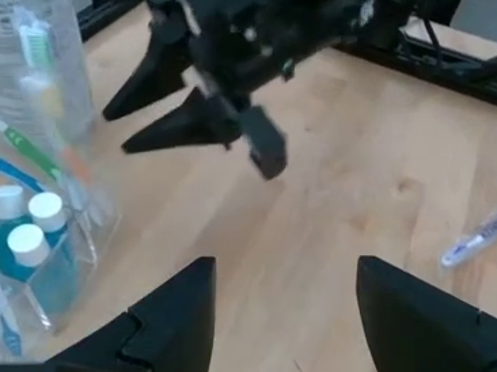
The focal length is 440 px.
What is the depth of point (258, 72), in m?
0.314
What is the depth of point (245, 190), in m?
0.464
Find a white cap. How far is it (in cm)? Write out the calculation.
Position in the image: (27, 243)
Edge pixels: (19, 226), (38, 265)
Span in pixels = sqrt((38 - 19)^2 + (265 - 226)^2) = 43 px
Physical span: about 2.9 cm
Depth = focal length * physical span / span in pixels = 440 * 2.9 / 43 = 29.7 cm
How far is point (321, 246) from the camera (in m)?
0.428
